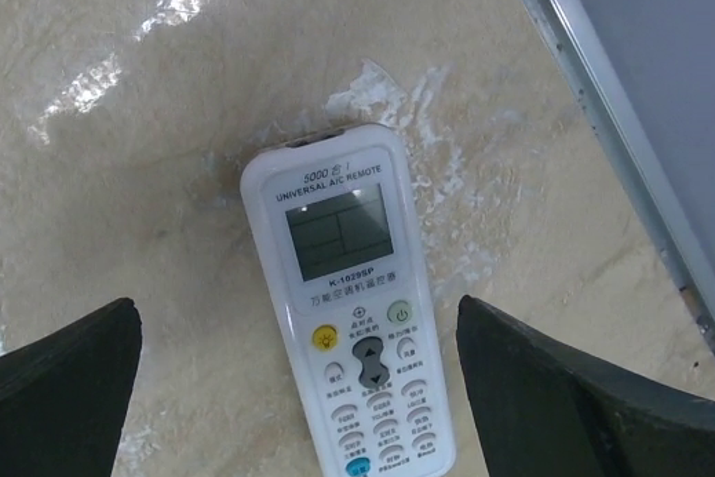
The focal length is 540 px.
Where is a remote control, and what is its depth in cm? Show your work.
Location: (327, 197)
Edges: (282, 334), (430, 300)
Size in the image = √((430 - 282)² + (334 - 300)²) = 152 px
Physical size ≈ 4.8 cm
Distance from the camera = focal length × physical size / size in the image = 540 × 4.8 / 152 = 17.1 cm
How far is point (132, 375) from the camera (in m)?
0.141
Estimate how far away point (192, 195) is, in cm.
17.1
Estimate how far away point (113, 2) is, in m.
0.150
